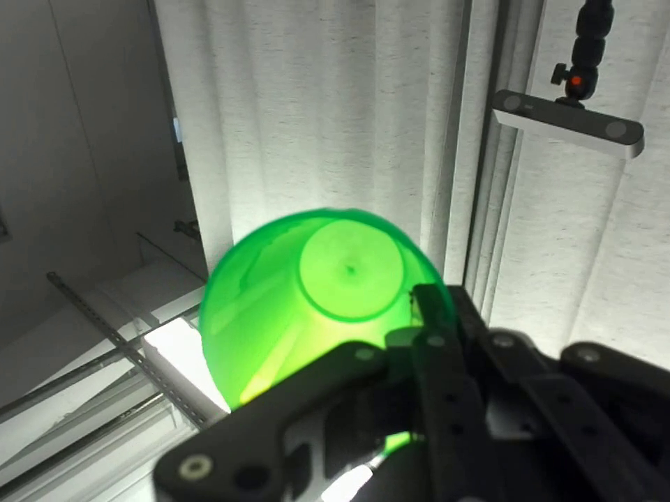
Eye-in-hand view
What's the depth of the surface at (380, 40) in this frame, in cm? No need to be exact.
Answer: 118
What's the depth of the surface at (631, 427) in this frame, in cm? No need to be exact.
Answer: 11
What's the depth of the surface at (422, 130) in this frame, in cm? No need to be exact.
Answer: 123
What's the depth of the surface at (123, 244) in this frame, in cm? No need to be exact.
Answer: 301
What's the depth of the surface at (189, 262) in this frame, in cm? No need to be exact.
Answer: 283
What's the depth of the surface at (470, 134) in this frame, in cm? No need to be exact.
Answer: 110
